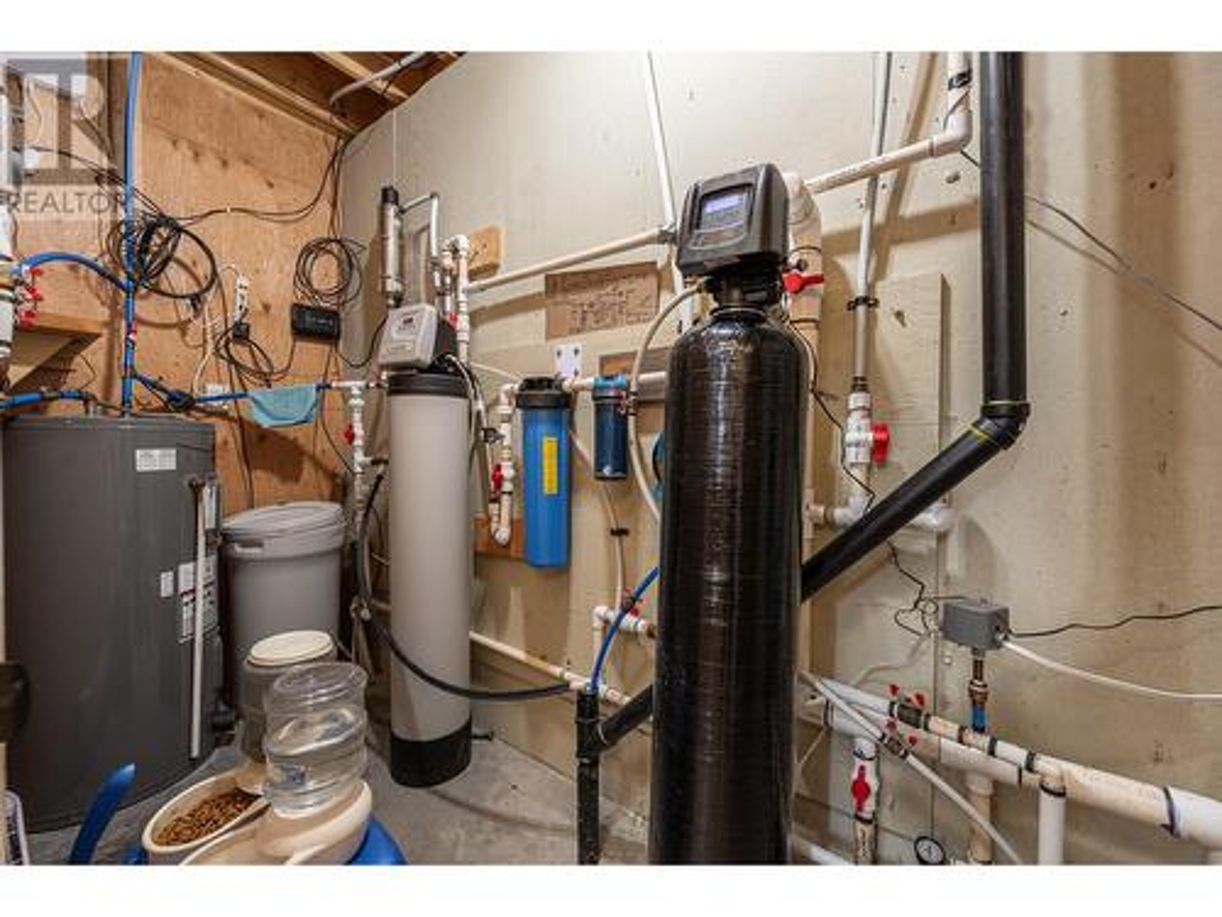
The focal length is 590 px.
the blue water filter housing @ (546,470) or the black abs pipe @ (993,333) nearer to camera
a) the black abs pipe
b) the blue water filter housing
a
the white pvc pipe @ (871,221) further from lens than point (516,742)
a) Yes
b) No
b
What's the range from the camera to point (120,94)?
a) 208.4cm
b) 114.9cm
a
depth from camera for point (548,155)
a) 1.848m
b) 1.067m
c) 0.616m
a
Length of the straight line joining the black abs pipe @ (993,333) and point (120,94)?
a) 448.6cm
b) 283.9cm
b
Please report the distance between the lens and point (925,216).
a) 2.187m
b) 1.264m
b
